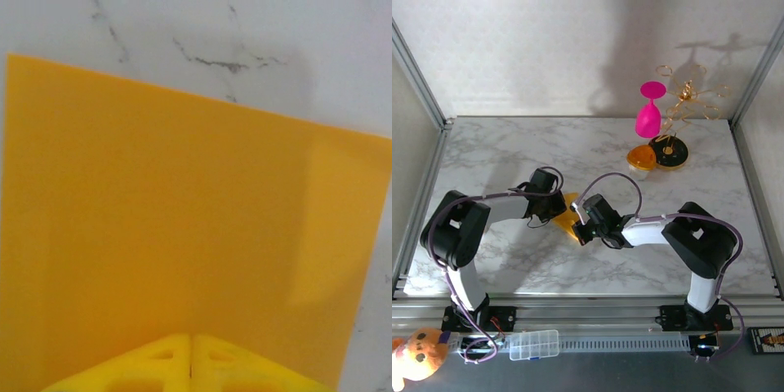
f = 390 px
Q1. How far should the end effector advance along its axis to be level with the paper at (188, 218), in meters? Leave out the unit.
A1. 0.007

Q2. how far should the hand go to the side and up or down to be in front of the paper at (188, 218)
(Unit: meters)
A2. 0.001 to the left / 0.034 up

